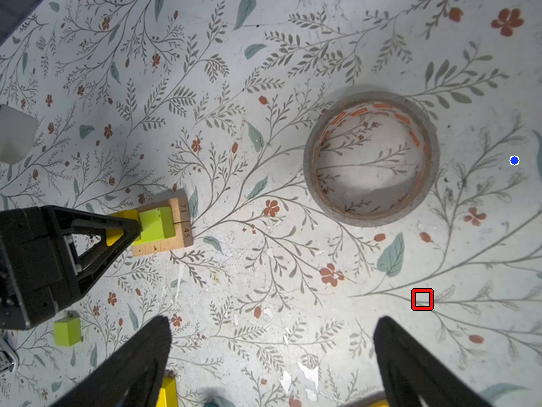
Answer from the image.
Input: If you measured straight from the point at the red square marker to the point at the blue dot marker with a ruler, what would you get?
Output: 10.8 cm
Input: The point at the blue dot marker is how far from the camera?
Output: 15.1 cm
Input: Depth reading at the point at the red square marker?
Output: 17.1 cm
